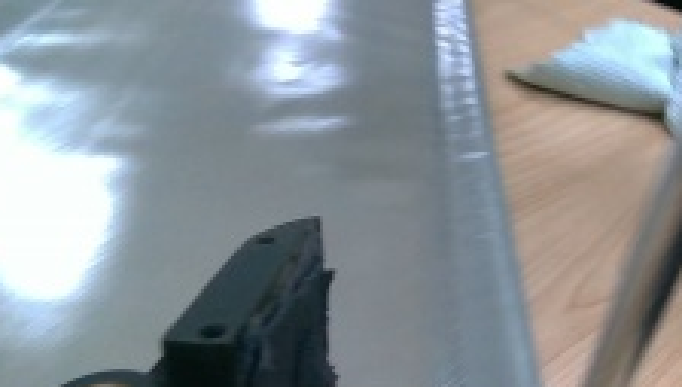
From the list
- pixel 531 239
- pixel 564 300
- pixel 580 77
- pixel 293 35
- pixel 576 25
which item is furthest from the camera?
pixel 576 25

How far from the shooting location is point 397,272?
23.5cm

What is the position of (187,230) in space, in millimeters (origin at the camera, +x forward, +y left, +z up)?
(253, 55, -14)

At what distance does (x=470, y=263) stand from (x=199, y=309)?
174mm

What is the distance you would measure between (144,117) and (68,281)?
0.362 ft

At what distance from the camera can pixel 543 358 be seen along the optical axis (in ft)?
0.67

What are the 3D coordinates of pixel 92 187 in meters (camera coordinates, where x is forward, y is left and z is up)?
(0.273, 0.093, 0.001)

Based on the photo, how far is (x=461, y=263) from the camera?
240 millimetres

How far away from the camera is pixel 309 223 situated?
0.338 ft

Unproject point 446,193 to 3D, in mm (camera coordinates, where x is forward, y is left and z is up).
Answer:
(278, -45, 0)

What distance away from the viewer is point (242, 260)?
0.300 feet

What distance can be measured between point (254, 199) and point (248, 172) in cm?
2.0

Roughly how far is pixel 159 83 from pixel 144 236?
12.0 cm

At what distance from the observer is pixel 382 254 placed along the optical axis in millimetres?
244

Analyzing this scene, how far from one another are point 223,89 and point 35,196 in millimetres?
109

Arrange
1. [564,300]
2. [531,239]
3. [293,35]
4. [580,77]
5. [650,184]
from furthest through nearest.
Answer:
[293,35]
[580,77]
[650,184]
[531,239]
[564,300]

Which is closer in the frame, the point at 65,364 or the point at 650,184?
the point at 65,364

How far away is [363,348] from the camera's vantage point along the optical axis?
206mm

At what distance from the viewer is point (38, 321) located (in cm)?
21.5

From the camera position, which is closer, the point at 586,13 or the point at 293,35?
the point at 293,35

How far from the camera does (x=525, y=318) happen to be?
0.713ft

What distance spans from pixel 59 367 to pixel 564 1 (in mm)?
439

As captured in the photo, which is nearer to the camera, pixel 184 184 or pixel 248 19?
pixel 184 184
